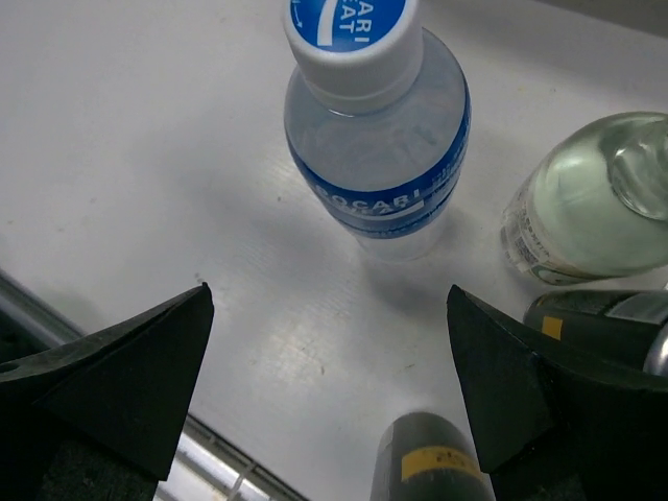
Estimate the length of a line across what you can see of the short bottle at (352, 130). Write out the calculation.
Physical size: about 5.5 cm
Edge pixels: (286, 131), (469, 129)
Size in pixels = sqrt((469 - 286)^2 + (131 - 129)^2) = 183 px
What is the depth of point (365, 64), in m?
0.086
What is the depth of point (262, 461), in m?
0.275
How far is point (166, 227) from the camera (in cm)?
31.5
